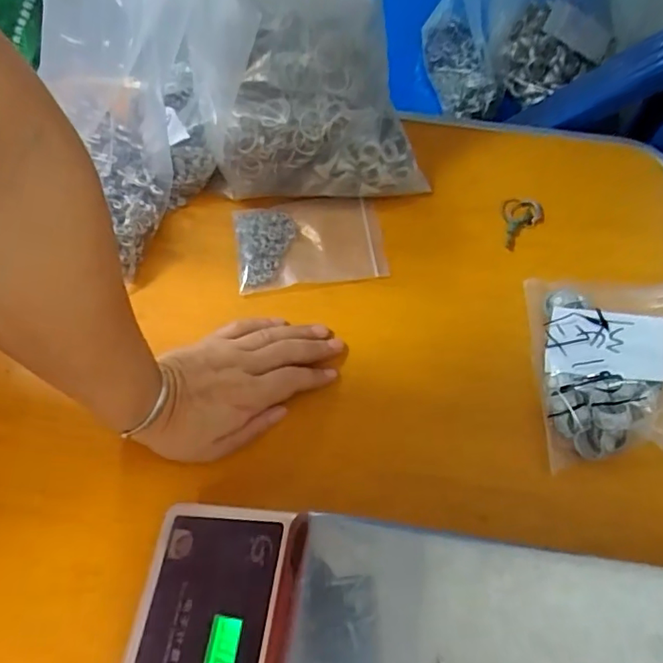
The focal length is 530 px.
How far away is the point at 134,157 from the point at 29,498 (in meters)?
0.28

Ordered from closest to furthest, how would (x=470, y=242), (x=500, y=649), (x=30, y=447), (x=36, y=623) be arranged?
(x=500, y=649) → (x=36, y=623) → (x=30, y=447) → (x=470, y=242)

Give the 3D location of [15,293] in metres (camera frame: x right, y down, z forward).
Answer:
(-0.132, -0.016, 0.221)

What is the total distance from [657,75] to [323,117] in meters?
0.28

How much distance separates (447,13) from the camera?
61.9 centimetres

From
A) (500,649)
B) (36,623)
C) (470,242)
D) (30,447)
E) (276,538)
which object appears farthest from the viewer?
(470,242)

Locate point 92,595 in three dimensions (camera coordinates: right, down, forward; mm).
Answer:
(-153, 168, 338)

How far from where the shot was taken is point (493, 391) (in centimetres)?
38.1

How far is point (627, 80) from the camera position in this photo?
0.44m

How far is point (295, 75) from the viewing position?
383mm

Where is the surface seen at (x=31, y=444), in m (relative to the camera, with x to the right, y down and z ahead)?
(-0.213, 0.080, 0.377)

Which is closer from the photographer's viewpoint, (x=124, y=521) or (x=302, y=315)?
(x=124, y=521)

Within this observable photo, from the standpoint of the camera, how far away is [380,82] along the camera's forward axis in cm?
38.4

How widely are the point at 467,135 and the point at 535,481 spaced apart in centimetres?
30.0

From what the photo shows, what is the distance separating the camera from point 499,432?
0.37 m

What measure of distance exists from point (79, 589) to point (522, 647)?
0.885 feet

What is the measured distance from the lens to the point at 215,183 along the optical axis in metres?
0.46

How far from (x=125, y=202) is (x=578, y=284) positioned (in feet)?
1.17

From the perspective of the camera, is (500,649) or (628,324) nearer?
(500,649)

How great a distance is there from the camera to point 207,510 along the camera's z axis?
315mm

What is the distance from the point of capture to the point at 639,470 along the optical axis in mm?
355

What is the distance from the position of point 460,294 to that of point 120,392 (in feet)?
0.84

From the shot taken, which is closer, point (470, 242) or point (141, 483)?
point (141, 483)
